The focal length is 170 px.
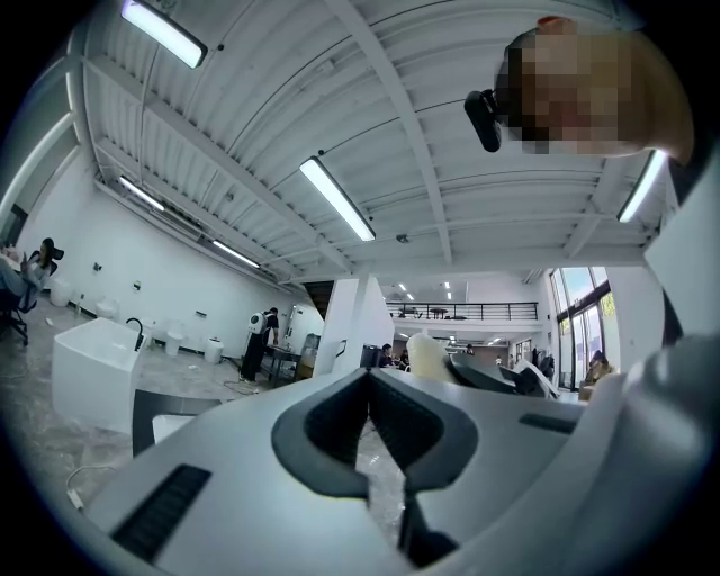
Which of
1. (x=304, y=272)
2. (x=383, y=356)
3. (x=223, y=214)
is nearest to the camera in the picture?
(x=223, y=214)

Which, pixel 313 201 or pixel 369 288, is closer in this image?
pixel 313 201

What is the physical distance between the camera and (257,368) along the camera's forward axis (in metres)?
3.01

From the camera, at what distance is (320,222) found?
2485 millimetres

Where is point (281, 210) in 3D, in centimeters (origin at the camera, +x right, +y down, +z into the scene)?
(-114.4, -107.4, 215.7)

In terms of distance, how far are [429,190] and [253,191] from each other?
2.07m

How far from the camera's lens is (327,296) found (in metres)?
4.61

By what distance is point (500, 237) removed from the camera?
1961 millimetres

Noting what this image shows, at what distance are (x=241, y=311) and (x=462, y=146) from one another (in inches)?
228.60

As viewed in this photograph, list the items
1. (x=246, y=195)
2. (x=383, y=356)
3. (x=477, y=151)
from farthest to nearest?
(x=383, y=356), (x=246, y=195), (x=477, y=151)

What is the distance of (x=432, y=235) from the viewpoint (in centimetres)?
229.6

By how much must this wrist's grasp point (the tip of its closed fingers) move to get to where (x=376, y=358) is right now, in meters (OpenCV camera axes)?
(0.297, 1.569, 3.561)

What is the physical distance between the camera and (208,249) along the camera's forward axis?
132.29 inches

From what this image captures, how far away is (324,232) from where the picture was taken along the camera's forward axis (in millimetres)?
2721

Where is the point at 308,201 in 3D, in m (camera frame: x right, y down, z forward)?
(-0.730, -1.149, 2.105)

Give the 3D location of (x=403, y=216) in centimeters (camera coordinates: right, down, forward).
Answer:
(52.4, -91.2, 208.2)

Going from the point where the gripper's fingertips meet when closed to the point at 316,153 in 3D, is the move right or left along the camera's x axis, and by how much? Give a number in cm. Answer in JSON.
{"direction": "left", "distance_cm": 47.0}

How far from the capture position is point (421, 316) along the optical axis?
518.5 centimetres

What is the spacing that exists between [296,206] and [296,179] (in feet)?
1.63

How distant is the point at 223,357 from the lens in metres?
3.74

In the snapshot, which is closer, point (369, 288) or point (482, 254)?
point (482, 254)

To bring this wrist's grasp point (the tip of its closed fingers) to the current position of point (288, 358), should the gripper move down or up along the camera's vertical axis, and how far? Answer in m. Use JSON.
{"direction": "down", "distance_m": 1.360}

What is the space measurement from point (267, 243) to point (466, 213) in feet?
12.17

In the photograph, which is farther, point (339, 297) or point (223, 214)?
point (339, 297)

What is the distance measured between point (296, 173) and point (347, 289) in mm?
2781

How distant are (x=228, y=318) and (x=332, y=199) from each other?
4.58 metres

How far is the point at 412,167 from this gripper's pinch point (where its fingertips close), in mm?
1841
